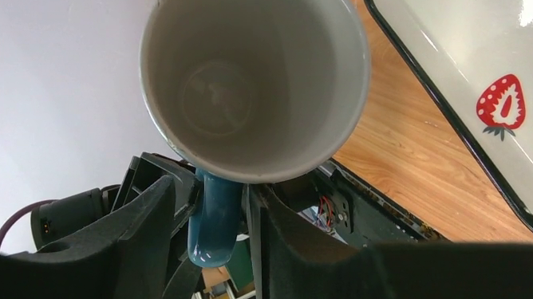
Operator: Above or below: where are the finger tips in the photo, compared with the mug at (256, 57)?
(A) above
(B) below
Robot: B
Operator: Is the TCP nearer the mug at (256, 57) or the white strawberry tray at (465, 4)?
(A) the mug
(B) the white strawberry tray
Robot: A
